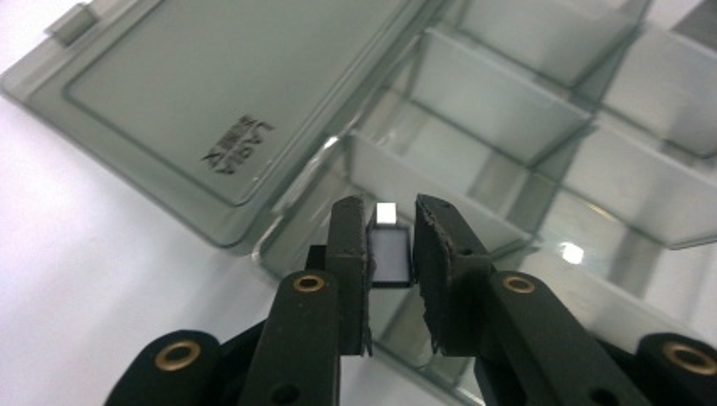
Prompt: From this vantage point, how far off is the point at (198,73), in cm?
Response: 16.5 cm, roughly.

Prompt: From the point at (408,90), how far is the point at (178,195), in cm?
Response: About 10.4 cm.

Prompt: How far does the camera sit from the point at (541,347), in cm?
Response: 5.3 cm from the camera.

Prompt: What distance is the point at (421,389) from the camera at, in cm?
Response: Its depth is about 13.2 cm.

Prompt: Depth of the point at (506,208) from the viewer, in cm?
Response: Its depth is about 15.3 cm.

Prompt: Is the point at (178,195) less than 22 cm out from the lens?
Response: yes

